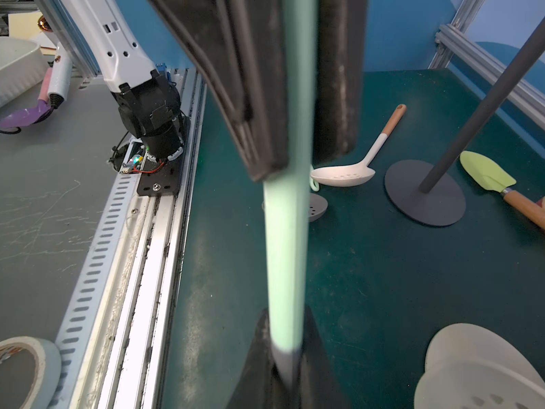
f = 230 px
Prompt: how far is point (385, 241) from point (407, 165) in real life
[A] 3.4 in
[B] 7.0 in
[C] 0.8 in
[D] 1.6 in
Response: B

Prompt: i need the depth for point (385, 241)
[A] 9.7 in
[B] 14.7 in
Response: B

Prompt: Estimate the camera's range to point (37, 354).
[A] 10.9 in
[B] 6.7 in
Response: A

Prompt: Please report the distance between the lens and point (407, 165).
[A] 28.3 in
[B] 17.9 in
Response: B

